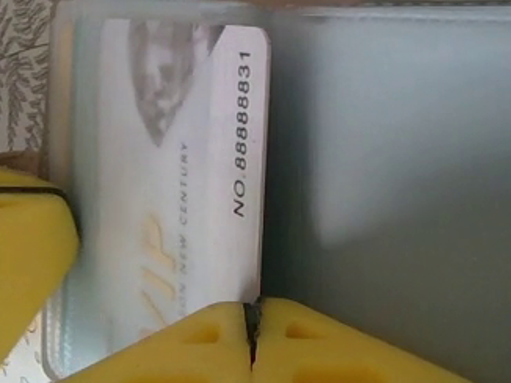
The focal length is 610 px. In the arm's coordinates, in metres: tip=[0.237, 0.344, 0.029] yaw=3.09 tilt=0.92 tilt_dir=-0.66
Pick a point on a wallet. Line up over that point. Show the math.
Wallet: at (489, 195)
Where the gripper would land: (319, 310)
Error right in the picture ≈ 0.033 m
Error up in the picture ≈ 0.023 m
Picture right, in the arm's axes = (cos(yaw), sin(yaw)) = (cos(3.09), sin(3.09)) = (-0.999, 0.052)
Picture up, in the arm's axes = (-sin(yaw), cos(yaw)) = (-0.052, -0.999)
Move = error right * picture right + error up * picture up = 0.033 * (-0.999, 0.052) + 0.023 * (-0.052, -0.999) = (-0.034, -0.021) m
New position = tip + move = (0.237, 0.344) + (-0.034, -0.021) = (0.203, 0.323) m
Distance to move = sqrt((-0.034)^2 + (-0.021)^2) = 0.040 m
Lined up before moving (within 0.02 m)? 0.040 >= 0.02, so no
